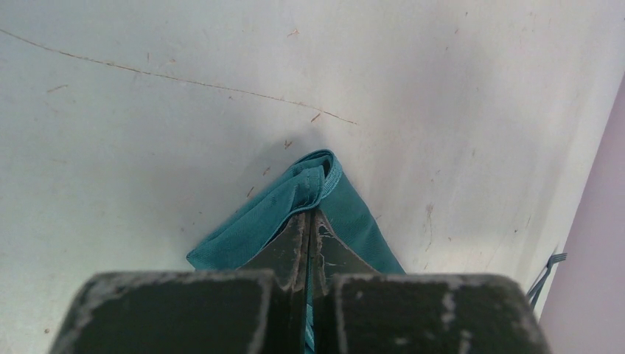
camera to the spot at pixel (x=368, y=215) distance pls
Options: 11 centimetres | 18 centimetres | 7 centimetres | 4 centimetres

18 centimetres

camera to the spot at pixel (x=208, y=53) distance pls
Options: 6 centimetres | 22 centimetres | 11 centimetres

11 centimetres

How far off is the spot at pixel (x=497, y=119) from whoever took this picture?
Options: 28 centimetres | 49 centimetres

28 centimetres

i need the depth for the spot at pixel (x=145, y=26)
Options: 10 centimetres | 5 centimetres | 21 centimetres

10 centimetres

dist the spot at pixel (x=497, y=119) to the spot at pixel (x=517, y=134)?
Options: 4 centimetres | 6 centimetres

6 centimetres

Guess how far the spot at pixel (x=96, y=17) is from the lens.
Options: 18 centimetres | 37 centimetres | 9 centimetres

9 centimetres

closest to cam between the spot at pixel (x=67, y=285) and the spot at pixel (x=517, y=134)?
Options: the spot at pixel (x=67, y=285) | the spot at pixel (x=517, y=134)

the spot at pixel (x=67, y=285)

